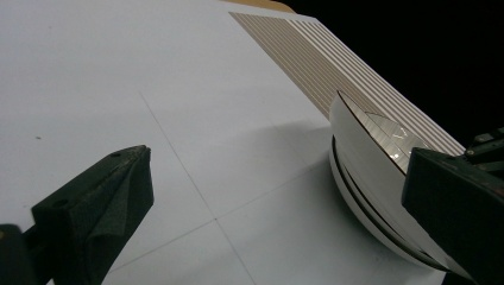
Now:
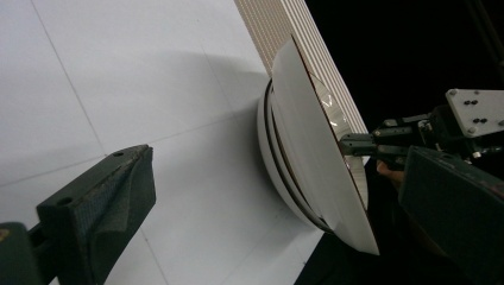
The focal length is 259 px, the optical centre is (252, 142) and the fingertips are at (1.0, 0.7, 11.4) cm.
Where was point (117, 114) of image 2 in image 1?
[217, 187]
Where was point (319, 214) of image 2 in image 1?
[417, 246]
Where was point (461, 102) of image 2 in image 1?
out of view
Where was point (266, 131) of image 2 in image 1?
[341, 176]
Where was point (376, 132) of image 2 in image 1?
[468, 151]
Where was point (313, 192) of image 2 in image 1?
[398, 223]
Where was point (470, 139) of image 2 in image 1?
out of view
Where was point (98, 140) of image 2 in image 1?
[209, 209]
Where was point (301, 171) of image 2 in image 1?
[380, 203]
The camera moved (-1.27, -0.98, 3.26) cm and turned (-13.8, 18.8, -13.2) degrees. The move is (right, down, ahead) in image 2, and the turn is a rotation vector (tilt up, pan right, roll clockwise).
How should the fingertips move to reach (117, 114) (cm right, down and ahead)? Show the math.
Match in image 1: (217, 187)
Lens distortion: small
With the camera's turn undone = (217, 187) rotated by (13.8, -18.8, 13.2) degrees = (121, 105)
Shift in y = 105 - 114 = -9 px, too small to triangulate
Depth ~ 15.4 cm
Right of the camera = (x - centre x) * depth / focal length = (117 - 252) * 15.4 / 259 = -8.0 cm
Down from the camera = (y - centre y) * depth / focal length = (114 - 142) * 15.4 / 259 = -1.7 cm
Offset = (right, down, depth) - fingertips = (-8.0, -1.7, 15.4) - (1.0, 0.7, 11.4) = (-9.0, -2.4, 4.0) cm
Between the fingers? no
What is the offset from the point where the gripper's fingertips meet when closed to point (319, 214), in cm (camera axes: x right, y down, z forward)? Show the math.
Match in image 1: (417, 246)
Lens distortion: small
With the camera's turn undone = (417, 246) rotated by (13.8, -18.8, 13.2) degrees = (293, 190)
Shift in x = 293 - 319 = -26 px
Pixels from centre = 293 - 252 = 41 px
Depth = (focal length * move right - pixels from centre * move ahead) / shift = (259 * (-1.27) - 41 * 3.26) / (-26) = (-328.93 - 133.66) / (-26) = -462.59 / (-26) = 17.8 cm
Right of the camera = (x - centre x) * depth / focal length = (319 - 252) * 17.8 / 259 = 4.6 cm
Down from the camera = (y - centre y) * depth / focal length = (214 - 142) * 17.8 / 259 = 4.9 cm
Offset = (right, down, depth) - fingertips = (4.6, 4.9, 17.8) - (1.0, 0.7, 11.4) = (3.6, 4.2, 6.4) cm
Between the fingers? no
